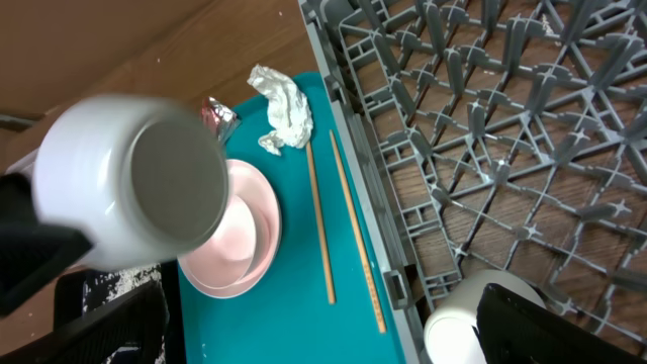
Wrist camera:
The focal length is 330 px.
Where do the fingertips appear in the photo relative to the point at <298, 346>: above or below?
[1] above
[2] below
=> [1] above
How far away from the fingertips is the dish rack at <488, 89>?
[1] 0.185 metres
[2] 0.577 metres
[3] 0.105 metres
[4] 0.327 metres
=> [4] 0.327 metres
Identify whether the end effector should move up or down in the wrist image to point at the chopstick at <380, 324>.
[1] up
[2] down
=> [2] down
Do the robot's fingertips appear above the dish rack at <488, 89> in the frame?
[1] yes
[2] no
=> [2] no
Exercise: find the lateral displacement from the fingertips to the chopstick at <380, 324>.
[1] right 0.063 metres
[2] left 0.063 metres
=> [1] right 0.063 metres
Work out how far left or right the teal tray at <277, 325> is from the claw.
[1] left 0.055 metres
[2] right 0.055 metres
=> [1] left 0.055 metres
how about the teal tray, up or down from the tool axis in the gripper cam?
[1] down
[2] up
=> [1] down
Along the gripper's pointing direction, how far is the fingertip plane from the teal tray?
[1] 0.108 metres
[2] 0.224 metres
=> [2] 0.224 metres
